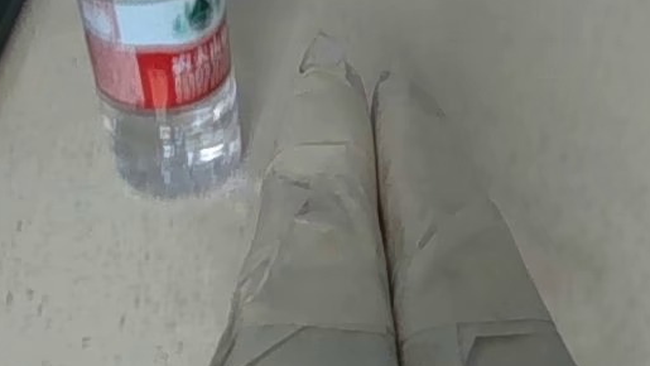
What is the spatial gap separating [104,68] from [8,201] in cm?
9.1

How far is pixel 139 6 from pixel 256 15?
0.575ft

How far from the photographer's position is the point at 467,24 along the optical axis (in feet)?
1.52

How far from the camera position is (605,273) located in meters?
0.34

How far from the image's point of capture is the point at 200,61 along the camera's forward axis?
13.14 inches

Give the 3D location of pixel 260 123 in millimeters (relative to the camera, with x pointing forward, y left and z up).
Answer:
(411, 34, 31)

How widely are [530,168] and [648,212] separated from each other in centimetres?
5.4

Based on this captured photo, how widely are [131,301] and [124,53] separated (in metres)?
0.10

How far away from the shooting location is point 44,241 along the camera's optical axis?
0.36m

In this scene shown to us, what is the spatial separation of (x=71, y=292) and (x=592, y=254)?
221 mm

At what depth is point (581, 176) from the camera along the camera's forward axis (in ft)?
1.24

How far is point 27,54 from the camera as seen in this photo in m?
0.46

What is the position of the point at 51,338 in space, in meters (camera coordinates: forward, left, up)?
(0.325, 0.111, -0.063)

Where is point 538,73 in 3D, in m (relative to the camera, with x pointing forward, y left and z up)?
(0.431, -0.112, 0.058)

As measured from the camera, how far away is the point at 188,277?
34.4 cm

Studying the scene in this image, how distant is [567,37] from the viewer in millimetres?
454

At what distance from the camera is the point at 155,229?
14.29 inches
